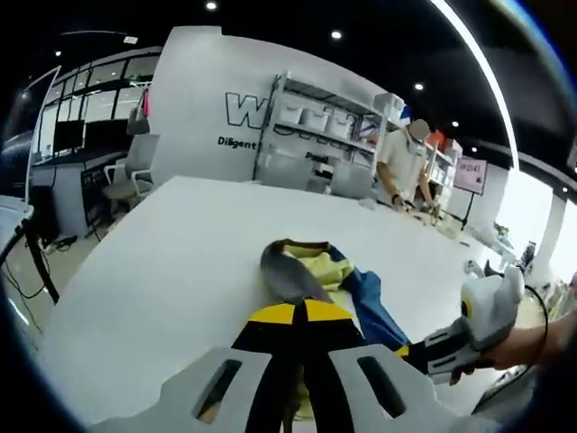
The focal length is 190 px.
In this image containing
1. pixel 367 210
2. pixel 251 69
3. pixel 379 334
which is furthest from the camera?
pixel 251 69

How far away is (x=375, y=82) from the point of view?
2592mm

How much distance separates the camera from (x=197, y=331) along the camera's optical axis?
19.8cm

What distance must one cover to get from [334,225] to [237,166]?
2.181m

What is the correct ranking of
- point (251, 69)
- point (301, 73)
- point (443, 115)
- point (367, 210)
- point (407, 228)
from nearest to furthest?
point (407, 228), point (367, 210), point (251, 69), point (301, 73), point (443, 115)

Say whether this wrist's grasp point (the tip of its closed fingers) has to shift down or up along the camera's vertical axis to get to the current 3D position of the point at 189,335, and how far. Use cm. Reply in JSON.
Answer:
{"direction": "down", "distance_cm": 10.5}

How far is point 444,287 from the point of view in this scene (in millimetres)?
405

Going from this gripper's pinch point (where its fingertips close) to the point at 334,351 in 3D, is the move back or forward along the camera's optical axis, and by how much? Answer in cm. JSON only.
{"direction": "back", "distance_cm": 6.7}

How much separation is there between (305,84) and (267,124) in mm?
775

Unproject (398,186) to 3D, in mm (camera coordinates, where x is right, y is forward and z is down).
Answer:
(848, 1369, -240)

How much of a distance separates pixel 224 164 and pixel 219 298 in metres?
2.494

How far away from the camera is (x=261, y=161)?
81.51 inches

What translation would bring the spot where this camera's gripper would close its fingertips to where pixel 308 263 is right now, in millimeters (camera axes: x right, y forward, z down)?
(36, 277, 52)

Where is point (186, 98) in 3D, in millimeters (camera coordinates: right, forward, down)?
(-1411, 1886, -1548)

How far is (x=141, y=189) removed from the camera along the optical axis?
141.5 centimetres

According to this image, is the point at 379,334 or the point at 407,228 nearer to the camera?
the point at 379,334

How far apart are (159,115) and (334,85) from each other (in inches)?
104.07

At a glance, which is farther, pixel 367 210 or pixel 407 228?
pixel 367 210

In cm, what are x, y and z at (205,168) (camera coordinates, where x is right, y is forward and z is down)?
(-120.8, 237.9, -65.6)

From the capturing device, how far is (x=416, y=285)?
40.3cm

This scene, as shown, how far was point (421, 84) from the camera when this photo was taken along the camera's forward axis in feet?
7.779

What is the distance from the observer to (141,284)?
9.02 inches

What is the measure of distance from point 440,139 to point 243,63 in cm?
464.7

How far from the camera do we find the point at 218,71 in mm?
1900

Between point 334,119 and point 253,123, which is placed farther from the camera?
point 253,123

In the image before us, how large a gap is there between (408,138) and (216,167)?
91.20 inches

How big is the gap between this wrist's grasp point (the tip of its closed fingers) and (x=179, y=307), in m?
0.211
